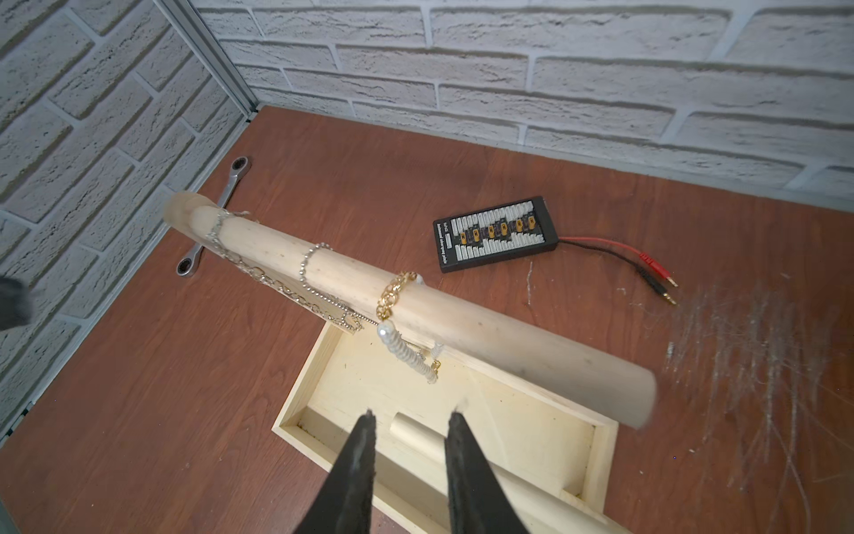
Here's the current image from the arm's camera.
[request] fingertips—the black connector board located at (502, 232) distance in centimetres? Number only.
[reply] 31.0
